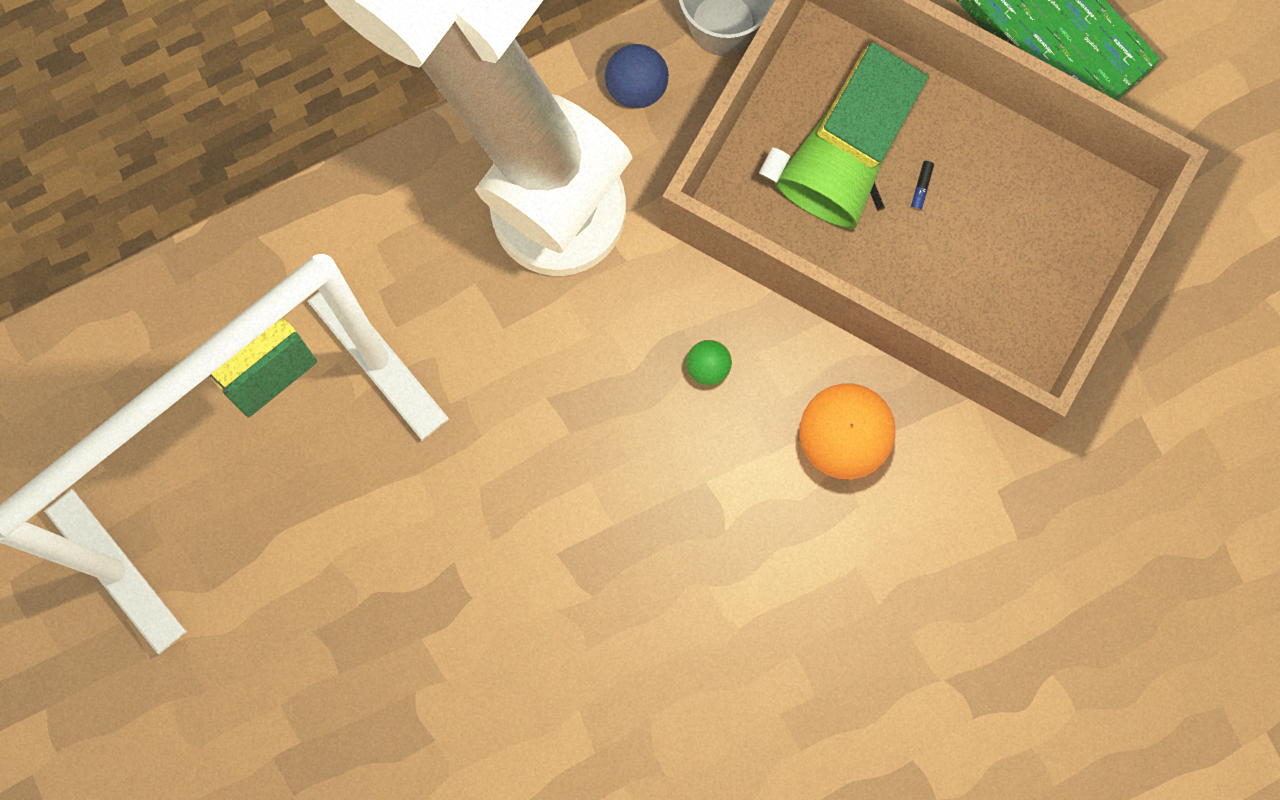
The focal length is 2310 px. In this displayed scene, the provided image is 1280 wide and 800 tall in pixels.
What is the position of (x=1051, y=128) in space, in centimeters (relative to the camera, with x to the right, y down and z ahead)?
(36.6, -24.2, 205.2)

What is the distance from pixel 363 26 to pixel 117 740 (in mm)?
701

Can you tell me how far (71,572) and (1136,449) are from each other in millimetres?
933

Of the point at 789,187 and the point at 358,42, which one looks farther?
the point at 358,42

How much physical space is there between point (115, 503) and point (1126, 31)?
0.98 meters

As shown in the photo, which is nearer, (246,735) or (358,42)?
(246,735)

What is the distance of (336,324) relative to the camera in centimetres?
201.9

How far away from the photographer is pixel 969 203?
2048 mm

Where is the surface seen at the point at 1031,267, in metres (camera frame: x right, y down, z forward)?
(0.346, -0.117, 2.039)

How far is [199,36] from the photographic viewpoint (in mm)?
3047

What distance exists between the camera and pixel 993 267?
2.04 m

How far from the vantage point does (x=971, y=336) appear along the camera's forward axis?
2.03 m

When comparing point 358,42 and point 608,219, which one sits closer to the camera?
point 608,219

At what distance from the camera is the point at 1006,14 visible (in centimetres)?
204.1

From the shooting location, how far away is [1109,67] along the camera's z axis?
2033mm

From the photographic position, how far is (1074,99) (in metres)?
1.96

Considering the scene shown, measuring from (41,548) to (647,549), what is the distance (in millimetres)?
536
